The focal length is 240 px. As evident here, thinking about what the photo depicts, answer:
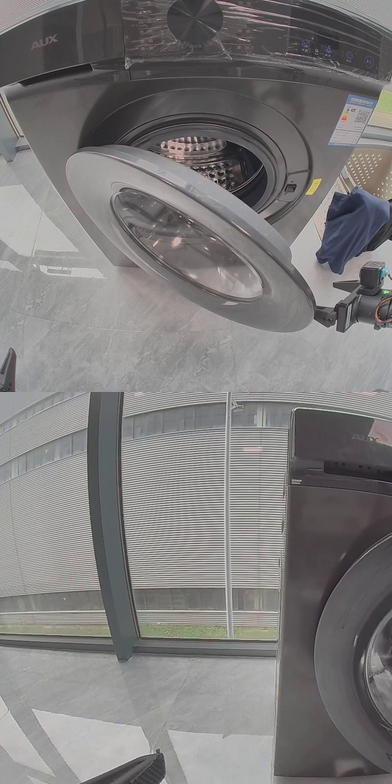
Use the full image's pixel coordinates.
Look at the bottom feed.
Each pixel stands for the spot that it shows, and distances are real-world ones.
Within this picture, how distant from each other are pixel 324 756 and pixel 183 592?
38.79 inches

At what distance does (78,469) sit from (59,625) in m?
0.930

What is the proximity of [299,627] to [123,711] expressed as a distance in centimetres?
82.1

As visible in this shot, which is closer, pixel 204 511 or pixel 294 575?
pixel 294 575

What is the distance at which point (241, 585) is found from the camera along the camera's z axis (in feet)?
3.867

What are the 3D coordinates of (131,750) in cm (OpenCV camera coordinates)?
(-24.5, 51.3, 71.6)

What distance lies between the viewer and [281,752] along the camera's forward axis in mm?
480

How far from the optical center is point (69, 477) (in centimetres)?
127.2

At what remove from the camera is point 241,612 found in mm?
1217

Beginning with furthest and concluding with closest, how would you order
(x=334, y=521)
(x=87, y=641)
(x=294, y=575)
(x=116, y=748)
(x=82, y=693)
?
(x=87, y=641) > (x=82, y=693) > (x=116, y=748) > (x=294, y=575) > (x=334, y=521)

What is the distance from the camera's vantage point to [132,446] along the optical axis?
1.157 metres

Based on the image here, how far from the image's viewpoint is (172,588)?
1292 mm

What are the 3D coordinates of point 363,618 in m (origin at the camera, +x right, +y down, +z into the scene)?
(0.264, 0.041, 0.326)

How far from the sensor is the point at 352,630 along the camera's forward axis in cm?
33.6

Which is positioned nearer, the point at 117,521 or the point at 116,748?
the point at 116,748

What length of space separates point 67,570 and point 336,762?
5.122ft

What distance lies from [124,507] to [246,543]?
0.631 metres

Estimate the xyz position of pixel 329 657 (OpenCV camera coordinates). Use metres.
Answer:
(0.220, 0.114, 0.354)

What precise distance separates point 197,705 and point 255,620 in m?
0.527

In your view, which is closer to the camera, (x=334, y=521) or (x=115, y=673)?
(x=334, y=521)

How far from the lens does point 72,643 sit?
1490mm

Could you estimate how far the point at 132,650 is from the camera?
4.463 feet

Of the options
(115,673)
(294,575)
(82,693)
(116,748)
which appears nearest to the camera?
(294,575)
